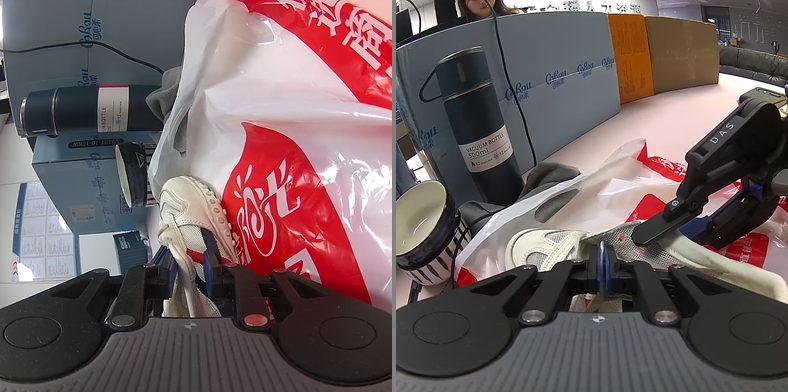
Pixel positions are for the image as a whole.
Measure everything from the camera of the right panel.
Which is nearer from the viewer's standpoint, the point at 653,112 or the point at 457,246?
the point at 457,246

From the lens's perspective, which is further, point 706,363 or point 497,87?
point 497,87

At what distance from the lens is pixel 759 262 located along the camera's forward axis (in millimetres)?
162

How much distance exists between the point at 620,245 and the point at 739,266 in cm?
9.2

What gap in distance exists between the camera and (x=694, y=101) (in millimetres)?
605

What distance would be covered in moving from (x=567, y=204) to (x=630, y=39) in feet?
1.884

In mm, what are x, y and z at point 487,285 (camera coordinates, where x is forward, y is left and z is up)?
(76, 41, -35)

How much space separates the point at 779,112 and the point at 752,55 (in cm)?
223.6

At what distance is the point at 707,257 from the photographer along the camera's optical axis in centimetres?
14.5

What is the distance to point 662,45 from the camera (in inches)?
24.09

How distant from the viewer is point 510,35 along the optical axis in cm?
27.6

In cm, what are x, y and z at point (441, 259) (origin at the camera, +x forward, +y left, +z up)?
(19.8, 16.3, -6.8)

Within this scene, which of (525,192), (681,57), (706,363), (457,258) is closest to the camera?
(706,363)

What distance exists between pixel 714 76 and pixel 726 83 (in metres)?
0.120

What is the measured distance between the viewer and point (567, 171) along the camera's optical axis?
11.21 inches

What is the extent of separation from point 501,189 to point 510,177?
19 mm

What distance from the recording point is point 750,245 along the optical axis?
18.1 cm

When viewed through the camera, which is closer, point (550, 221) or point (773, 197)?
point (773, 197)

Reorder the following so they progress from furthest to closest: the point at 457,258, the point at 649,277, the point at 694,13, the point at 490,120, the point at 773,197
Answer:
the point at 694,13 → the point at 490,120 → the point at 457,258 → the point at 773,197 → the point at 649,277

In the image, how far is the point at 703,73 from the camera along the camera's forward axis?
2.458 feet

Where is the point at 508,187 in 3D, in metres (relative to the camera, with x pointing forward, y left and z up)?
(0.282, 0.110, 0.011)

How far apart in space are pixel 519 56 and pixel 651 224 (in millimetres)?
334

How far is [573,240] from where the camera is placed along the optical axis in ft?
0.557
